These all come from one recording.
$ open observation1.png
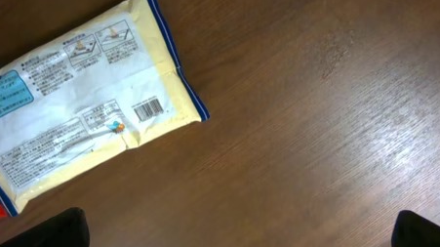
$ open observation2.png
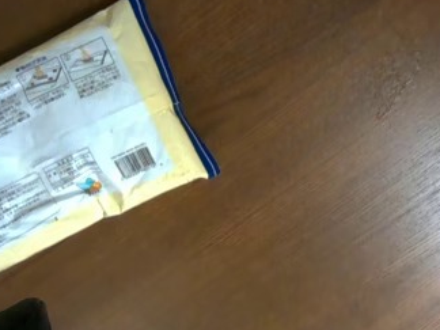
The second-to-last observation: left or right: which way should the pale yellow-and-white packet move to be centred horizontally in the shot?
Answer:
right
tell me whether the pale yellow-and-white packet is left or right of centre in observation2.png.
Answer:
left
